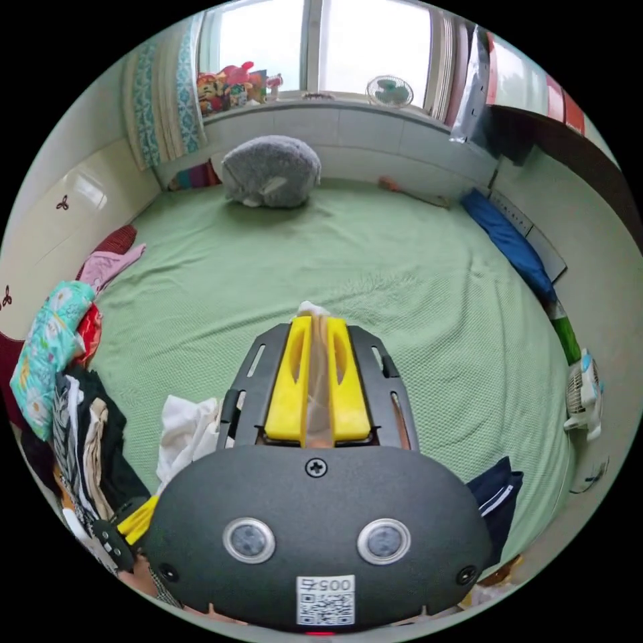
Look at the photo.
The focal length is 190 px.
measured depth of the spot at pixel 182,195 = 80.8 centimetres
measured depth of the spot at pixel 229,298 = 40.4 centimetres
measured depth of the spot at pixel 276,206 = 64.8 centimetres
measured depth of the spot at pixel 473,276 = 47.4 centimetres
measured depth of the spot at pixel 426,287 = 44.0 centimetres
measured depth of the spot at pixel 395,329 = 37.1 centimetres
